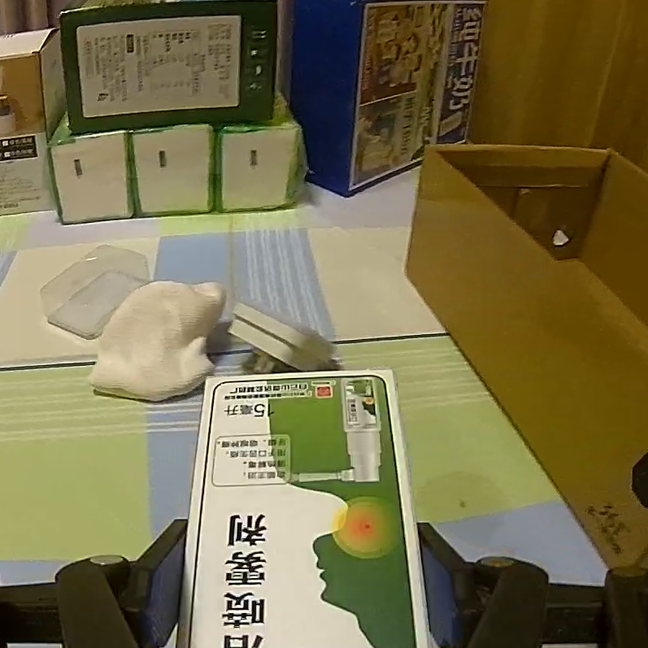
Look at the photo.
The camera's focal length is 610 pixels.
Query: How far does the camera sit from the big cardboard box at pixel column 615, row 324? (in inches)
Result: 11.6 inches
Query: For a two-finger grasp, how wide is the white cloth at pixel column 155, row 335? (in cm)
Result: 7.4 centimeters
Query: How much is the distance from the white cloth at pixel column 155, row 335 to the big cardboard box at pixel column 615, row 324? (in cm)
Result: 29.6 centimeters
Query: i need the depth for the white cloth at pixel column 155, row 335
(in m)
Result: 0.416 meters
